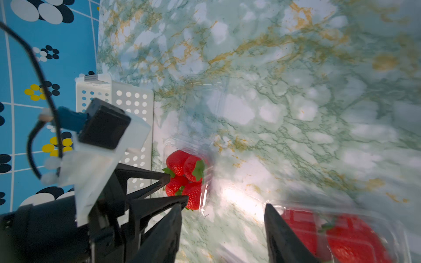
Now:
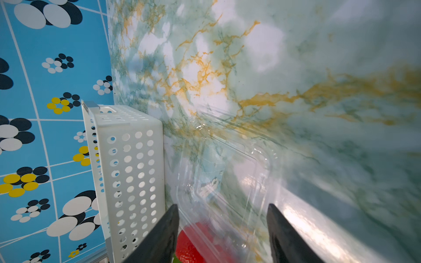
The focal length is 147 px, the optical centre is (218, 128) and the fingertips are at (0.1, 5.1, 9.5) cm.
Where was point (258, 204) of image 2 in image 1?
[219, 114]
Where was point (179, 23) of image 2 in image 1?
[172, 23]
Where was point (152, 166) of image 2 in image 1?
[145, 123]
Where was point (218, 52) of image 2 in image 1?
[197, 37]
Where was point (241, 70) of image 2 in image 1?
[209, 45]
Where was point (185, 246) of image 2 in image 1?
[174, 157]
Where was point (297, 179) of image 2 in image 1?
[236, 90]
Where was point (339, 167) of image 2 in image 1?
[250, 77]
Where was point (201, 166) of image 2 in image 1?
[185, 110]
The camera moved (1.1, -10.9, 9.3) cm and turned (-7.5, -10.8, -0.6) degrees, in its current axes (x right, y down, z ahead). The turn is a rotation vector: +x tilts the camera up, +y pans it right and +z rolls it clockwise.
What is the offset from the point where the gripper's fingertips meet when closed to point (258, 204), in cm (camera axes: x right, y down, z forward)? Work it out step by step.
Match in image 1: (219, 114)
Lens distortion: small
With the camera's turn undone = (219, 114) rotated by (7.5, 10.8, 0.6) degrees = (248, 94)
Disparity in y = 94 − 204 = -110 px
Pixels from centre = 94 − 128 = -34 px
Depth = (focal length × move down − pixels from centre × move ahead) ÷ disparity = (147 × (-10.9) − (-34) × 9.3) ÷ (-110) = (-1602.3 − (-316.2)) ÷ (-110) = -1286.1 ÷ (-110) = 11.7 cm
Right of the camera ≈ 3.2 cm
Down from the camera ≈ 5.6 cm
Offset = (right, down, depth) − fingertips = (3.2, 5.6, 11.7) − (0.1, 5.1, 9.5) = (3.1, 0.5, 2.2) cm
Between the fingers? no
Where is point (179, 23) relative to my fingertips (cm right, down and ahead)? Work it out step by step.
Match in image 1: (172, 23)
Lens distortion: small, but non-square pixels can throw off triangulation
Estimated depth ≈ 17.0 cm
Right of the camera ≈ -4.5 cm
Down from the camera ≈ -11.4 cm
Offset = (right, down, depth) − fingertips = (-4.5, -11.4, 17.0) − (0.1, 5.1, 9.5) = (-4.6, -16.5, 7.5) cm
Between the fingers? no
